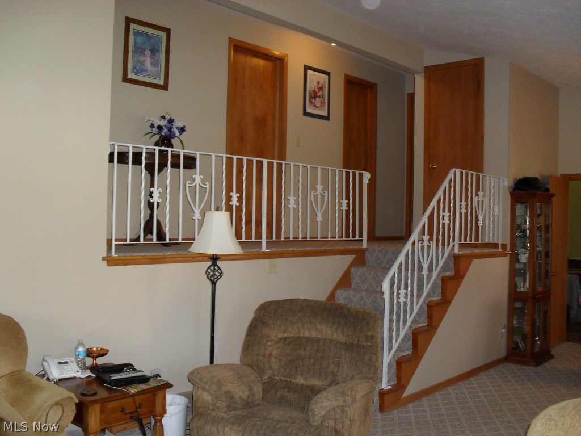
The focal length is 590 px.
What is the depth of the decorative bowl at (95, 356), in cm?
364.0
